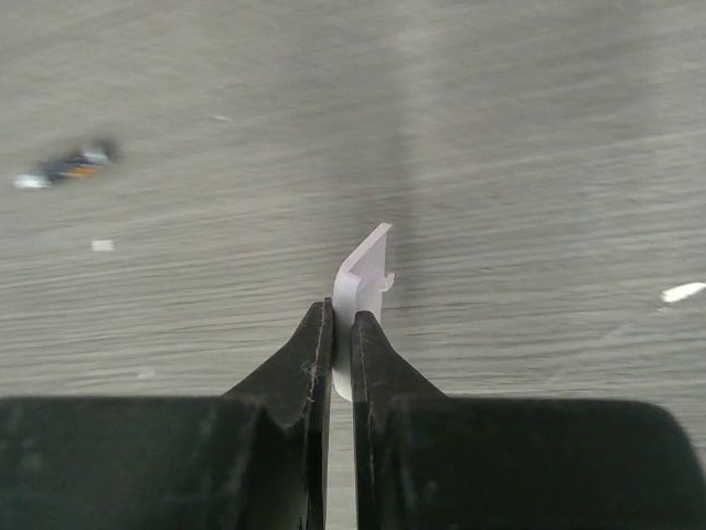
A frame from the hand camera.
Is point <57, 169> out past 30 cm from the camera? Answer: Nope.
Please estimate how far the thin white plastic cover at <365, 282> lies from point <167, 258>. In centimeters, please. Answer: Close to 10.2 cm.
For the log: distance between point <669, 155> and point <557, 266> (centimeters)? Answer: I'd say 4.9 cm.
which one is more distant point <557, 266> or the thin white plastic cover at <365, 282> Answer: Point <557, 266> lies farther out.
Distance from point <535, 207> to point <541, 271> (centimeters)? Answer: The distance is about 2.3 cm.
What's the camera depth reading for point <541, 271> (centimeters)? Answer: Looks like 17.0 cm.
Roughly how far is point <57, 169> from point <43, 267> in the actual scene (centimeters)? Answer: roughly 4.8 cm
